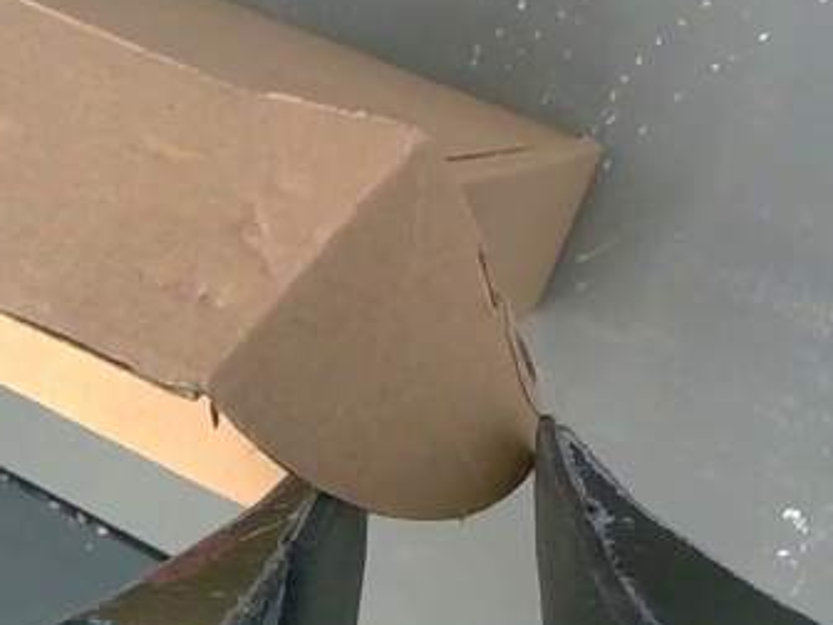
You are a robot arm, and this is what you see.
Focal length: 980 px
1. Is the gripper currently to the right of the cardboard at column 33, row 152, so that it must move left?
Yes
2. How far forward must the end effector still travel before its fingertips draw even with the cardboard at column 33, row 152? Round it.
2 centimeters
